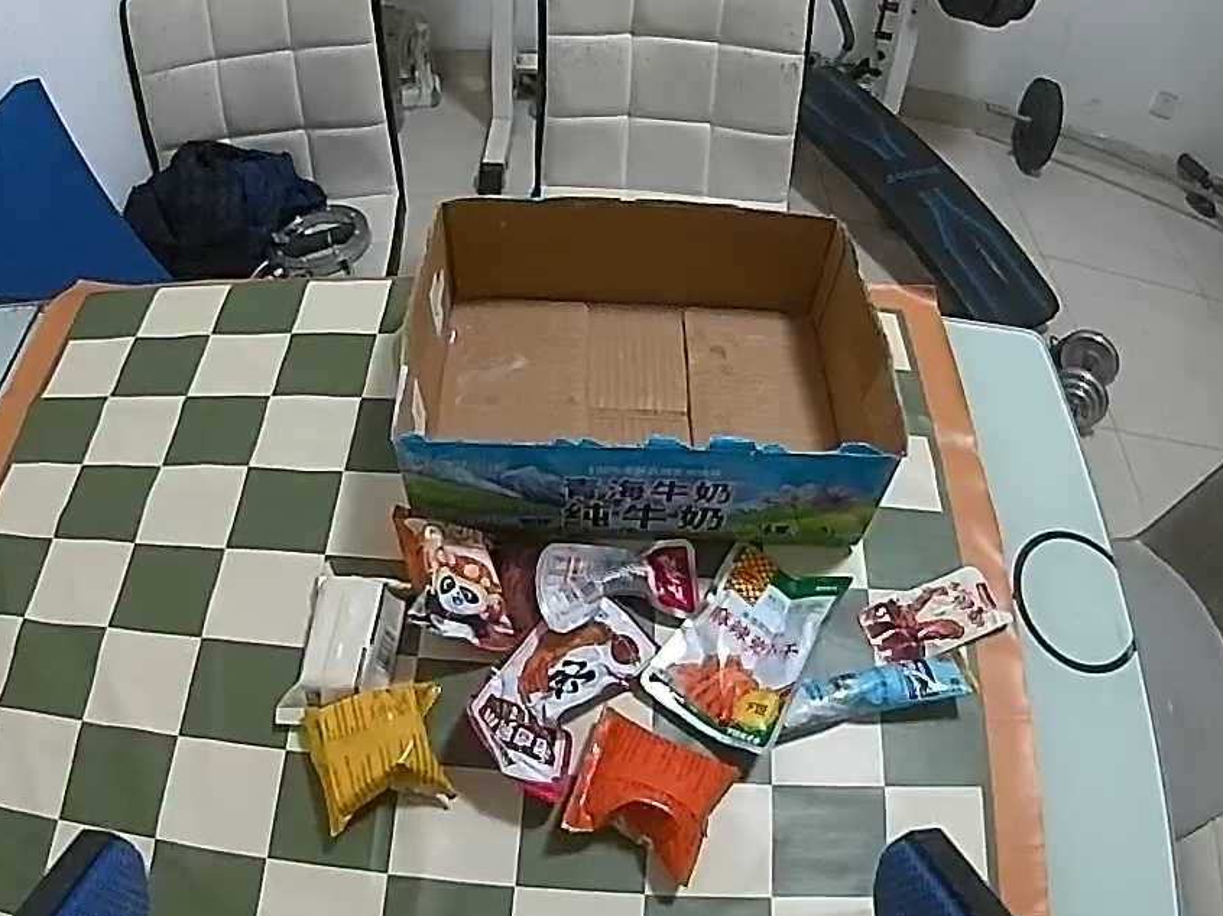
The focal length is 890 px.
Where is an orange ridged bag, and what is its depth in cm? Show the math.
Location: (649, 791)
Edges: (575, 762), (708, 827)
Apparent size = sqrt((708 - 575)^2 + (827 - 762)^2) = 148 px
Physical size ≈ 9.4 cm
Depth = focal length * physical size / apparent size = 890 * 9.4 / 148 = 56.5 cm
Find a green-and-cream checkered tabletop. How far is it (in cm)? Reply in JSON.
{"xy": [243, 403], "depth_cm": 75.0}
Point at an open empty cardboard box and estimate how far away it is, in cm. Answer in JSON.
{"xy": [646, 360], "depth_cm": 75.2}
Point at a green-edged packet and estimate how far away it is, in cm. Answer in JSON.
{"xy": [743, 646], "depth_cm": 61.1}
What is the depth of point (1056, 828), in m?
0.54
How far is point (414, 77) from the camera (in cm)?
222.6
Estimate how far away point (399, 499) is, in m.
0.69
